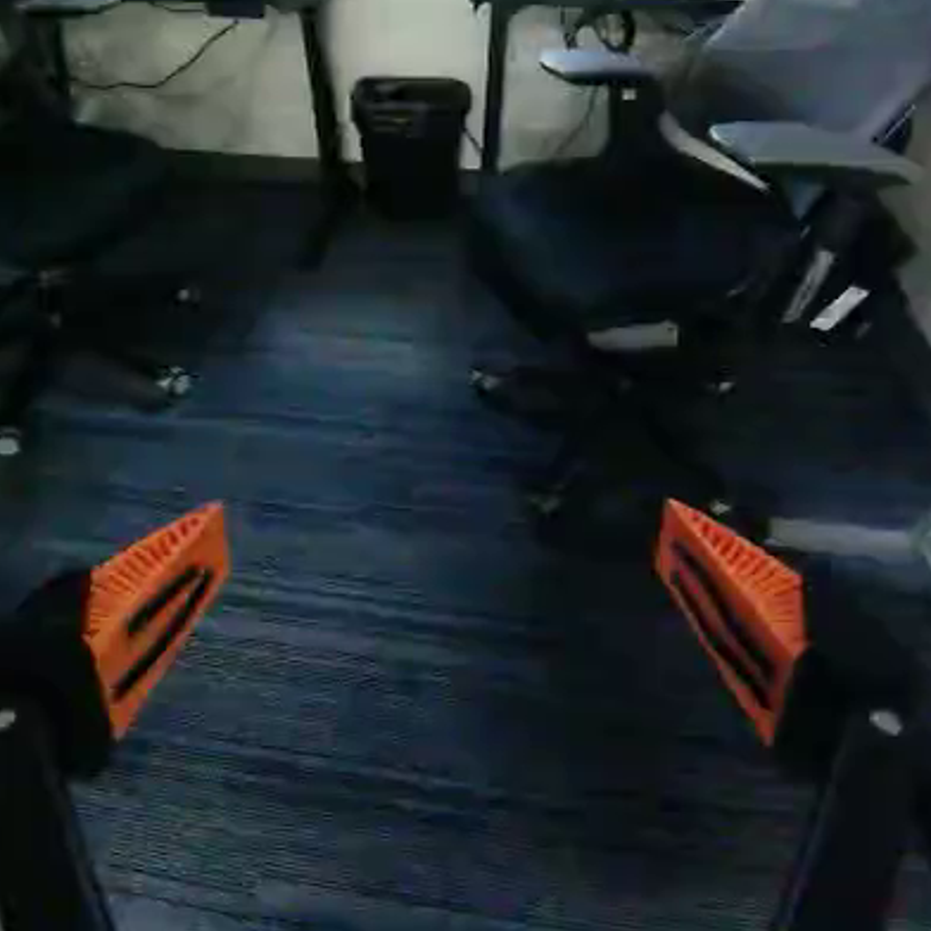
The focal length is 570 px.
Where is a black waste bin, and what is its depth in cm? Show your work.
Location: (409, 117)
Opposite edges: (362, 148), (459, 148)
Size in pixels = 459 - 362 = 97 px
Physical size ≈ 31.8 cm
Distance = focal length · physical size / size in pixels = 570 · 31.8 / 97 = 186.9 cm
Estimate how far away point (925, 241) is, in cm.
149.4
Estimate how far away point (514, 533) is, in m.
1.149
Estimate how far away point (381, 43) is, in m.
1.851
